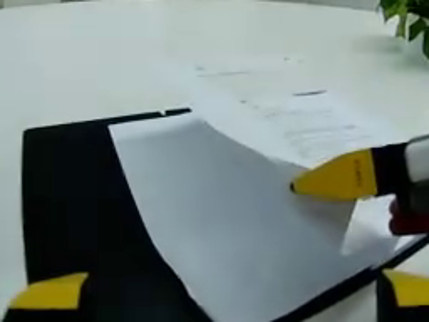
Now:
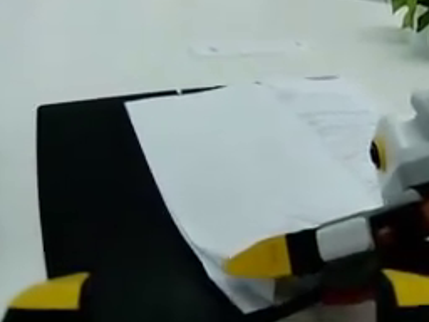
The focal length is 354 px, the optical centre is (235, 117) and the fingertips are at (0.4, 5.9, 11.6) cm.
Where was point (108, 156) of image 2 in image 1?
[91, 181]
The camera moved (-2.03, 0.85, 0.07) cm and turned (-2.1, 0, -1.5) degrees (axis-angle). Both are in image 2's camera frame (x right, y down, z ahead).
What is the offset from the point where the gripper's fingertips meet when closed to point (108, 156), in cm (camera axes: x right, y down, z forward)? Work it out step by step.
Match in image 1: (91, 181)
Lens distortion: too large to triangulate
Depth ≈ 33.3 cm
Right of the camera ≈ -12.6 cm
Down from the camera ≈ 3.9 cm
From the fingertips = (right, down, depth) − fingertips = (-12.6, 3.9, 33.3) − (0.4, 5.9, 11.6) = (-13.0, -2.0, 21.7) cm
Between the fingers? no
